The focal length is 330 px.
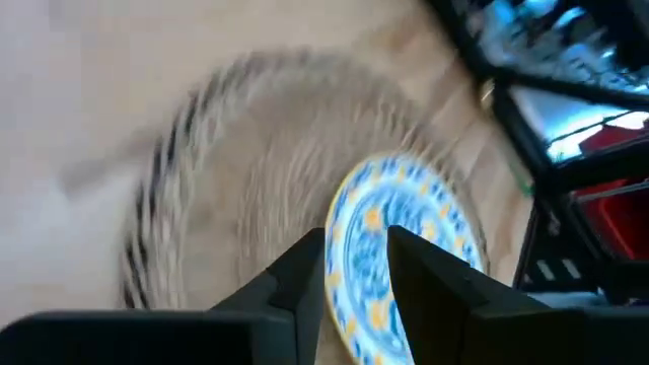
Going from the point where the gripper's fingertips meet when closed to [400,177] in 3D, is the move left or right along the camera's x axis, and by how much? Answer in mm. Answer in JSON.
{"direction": "right", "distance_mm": 60}

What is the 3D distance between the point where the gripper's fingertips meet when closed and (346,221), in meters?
0.155

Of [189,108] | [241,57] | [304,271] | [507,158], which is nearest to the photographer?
[304,271]

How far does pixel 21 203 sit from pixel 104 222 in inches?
1.45

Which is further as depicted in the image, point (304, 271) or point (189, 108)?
point (189, 108)

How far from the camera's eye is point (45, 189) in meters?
0.171

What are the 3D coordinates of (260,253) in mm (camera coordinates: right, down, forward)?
(-47, 48, 230)

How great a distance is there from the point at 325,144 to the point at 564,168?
0.476 meters

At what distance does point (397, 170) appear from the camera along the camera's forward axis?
31.7cm

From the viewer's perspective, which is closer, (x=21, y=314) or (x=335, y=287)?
(x=21, y=314)

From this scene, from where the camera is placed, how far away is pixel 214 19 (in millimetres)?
264

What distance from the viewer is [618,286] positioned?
0.581m

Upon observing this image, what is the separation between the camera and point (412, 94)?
0.411 metres

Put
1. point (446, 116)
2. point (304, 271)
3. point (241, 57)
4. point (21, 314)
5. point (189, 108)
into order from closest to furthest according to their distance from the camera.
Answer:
1. point (304, 271)
2. point (21, 314)
3. point (189, 108)
4. point (241, 57)
5. point (446, 116)

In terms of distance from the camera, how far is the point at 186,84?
23.4cm

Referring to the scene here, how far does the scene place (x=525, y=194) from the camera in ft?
1.744

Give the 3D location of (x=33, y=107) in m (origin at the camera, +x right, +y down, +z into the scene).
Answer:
(-0.160, -0.043, 0.178)

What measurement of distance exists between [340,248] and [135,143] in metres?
0.157

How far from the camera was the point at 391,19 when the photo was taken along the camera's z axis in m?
0.434

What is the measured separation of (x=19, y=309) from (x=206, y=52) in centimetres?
19.5

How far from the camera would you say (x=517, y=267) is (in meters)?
0.444

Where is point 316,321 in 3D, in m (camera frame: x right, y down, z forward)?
(-0.003, 0.036, 0.087)

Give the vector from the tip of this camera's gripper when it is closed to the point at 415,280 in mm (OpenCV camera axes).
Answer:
(11, 4, -30)

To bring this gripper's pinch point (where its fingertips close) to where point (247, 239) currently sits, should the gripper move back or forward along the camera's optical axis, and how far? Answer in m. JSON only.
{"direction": "forward", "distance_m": 0.118}

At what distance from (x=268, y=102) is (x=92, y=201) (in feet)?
0.467

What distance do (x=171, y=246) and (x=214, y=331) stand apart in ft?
0.604

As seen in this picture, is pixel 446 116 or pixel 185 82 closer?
pixel 185 82
